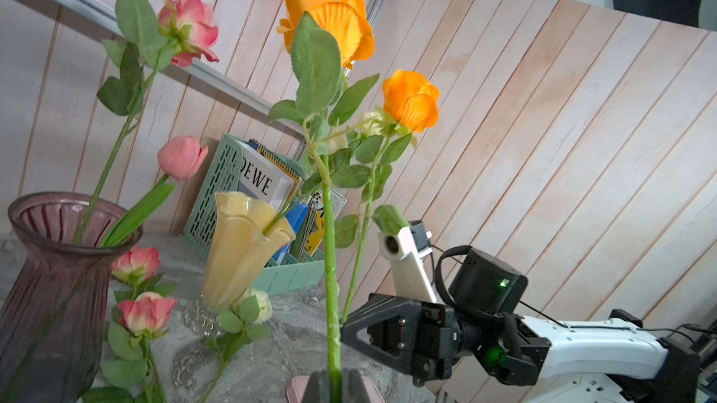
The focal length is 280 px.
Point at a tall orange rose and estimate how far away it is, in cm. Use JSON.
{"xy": [410, 94], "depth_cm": 28.9}
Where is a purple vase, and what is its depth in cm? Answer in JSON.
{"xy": [36, 364], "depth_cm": 26.9}
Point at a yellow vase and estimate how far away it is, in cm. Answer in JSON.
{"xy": [242, 251], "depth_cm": 44.7}
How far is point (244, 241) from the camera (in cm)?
44.1
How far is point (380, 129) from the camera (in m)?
0.30
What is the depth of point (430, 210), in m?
0.79
